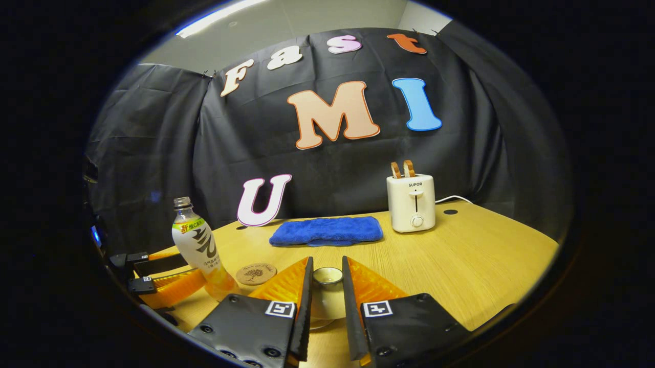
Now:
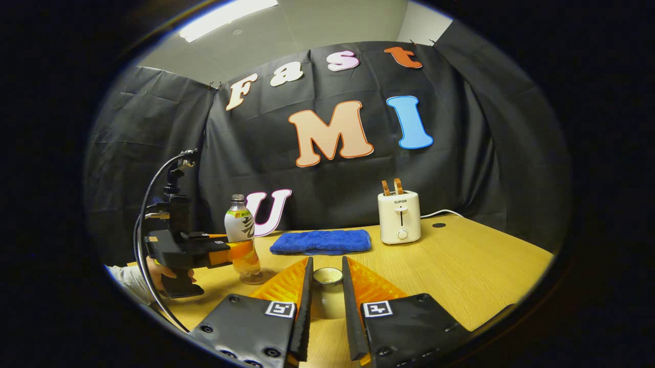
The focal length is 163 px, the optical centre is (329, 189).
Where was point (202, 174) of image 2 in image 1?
[197, 163]
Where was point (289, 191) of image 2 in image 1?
[289, 176]
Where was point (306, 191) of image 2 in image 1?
[307, 175]
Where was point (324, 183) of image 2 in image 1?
[327, 167]
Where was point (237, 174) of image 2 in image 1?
[233, 160]
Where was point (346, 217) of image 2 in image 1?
[350, 203]
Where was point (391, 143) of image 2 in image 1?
[398, 125]
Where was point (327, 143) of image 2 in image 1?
[329, 124]
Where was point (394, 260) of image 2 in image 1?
[409, 250]
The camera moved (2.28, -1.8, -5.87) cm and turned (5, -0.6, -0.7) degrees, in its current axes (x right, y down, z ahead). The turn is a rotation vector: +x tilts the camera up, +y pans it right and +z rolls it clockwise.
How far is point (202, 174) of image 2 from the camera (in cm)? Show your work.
In image 1: (197, 163)
Lens distortion: too large to triangulate
Depth by eye: about 103.9 cm
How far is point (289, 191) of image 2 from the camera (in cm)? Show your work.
In image 1: (289, 176)
Lens distortion: small
Corrected for the turn = (289, 176) rotated by (-5, 0.6, 0.7) degrees = (291, 190)
Parallax in x = 291 - 289 = 2 px, too small to triangulate
Depth by eye: about 86.2 cm
